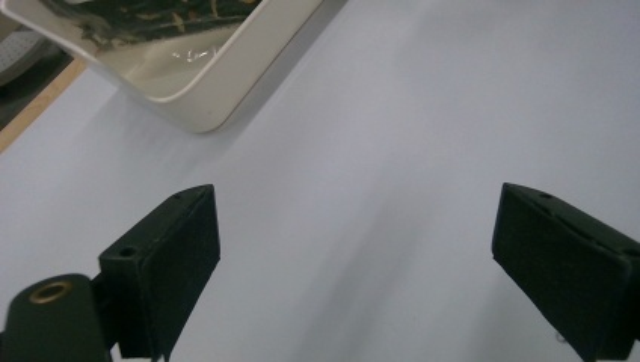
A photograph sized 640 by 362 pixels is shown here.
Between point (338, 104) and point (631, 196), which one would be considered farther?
point (338, 104)

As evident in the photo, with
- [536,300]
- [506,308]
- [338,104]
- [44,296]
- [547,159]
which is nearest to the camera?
[44,296]

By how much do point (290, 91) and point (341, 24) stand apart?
7.0 centimetres

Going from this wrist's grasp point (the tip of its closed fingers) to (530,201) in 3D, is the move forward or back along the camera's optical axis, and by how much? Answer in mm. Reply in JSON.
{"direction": "back", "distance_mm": 29}

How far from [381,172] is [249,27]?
0.403 feet

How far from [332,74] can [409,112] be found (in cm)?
6.4

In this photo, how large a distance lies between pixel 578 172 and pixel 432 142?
0.075 meters

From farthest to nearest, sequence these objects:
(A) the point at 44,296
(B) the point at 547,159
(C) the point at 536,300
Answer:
(B) the point at 547,159, (C) the point at 536,300, (A) the point at 44,296

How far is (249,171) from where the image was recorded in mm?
220

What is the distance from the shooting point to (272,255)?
0.192m

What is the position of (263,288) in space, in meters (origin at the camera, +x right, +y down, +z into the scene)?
(-0.032, 0.062, 0.186)

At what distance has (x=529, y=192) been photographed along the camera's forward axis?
8.7 centimetres

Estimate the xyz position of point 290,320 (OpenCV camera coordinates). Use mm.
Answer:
(-15, 75, 175)

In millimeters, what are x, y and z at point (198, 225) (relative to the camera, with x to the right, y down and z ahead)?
(-31, 12, 85)

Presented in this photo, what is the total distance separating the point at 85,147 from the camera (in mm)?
270

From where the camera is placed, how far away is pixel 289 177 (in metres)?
0.211

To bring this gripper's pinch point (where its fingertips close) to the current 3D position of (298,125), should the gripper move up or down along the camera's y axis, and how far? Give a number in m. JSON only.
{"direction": "up", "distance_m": 0.044}

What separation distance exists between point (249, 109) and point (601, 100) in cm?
21.9

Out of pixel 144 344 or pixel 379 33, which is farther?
pixel 379 33

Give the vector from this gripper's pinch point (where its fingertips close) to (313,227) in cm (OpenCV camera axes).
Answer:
(-1.4, 2.1, 8.1)

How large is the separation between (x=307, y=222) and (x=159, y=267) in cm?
13.2

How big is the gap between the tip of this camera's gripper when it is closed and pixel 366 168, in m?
0.091

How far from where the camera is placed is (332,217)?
19.3 centimetres

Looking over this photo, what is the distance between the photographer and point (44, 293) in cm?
6.1

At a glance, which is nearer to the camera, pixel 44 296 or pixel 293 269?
pixel 44 296

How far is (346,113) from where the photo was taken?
0.722 feet

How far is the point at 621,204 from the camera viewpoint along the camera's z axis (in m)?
0.159
